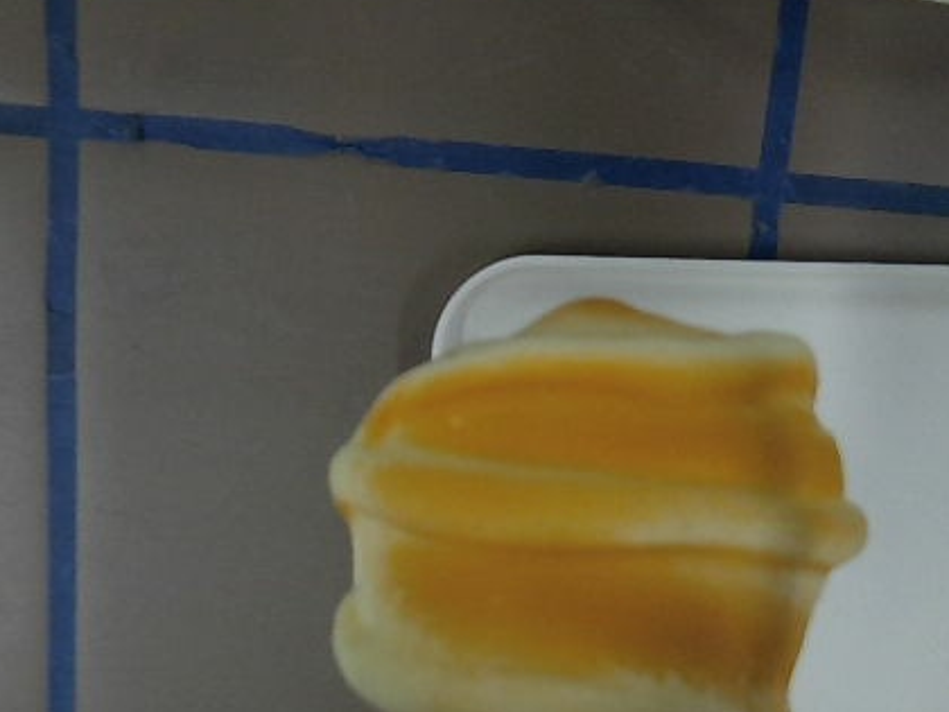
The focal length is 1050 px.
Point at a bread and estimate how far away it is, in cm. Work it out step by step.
Pixel: (593, 505)
Opposite edges: (357, 691), (842, 492)
Apparent span = √((842 - 357)² + (691 - 492)²) = 524 px
Actual span ≈ 5.8 cm
Distance = focal length · actual span / apparent span = 1050 · 5.8 / 524 = 11.6 cm
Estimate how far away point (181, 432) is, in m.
0.367
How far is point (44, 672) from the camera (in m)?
0.383
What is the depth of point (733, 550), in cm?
11.2
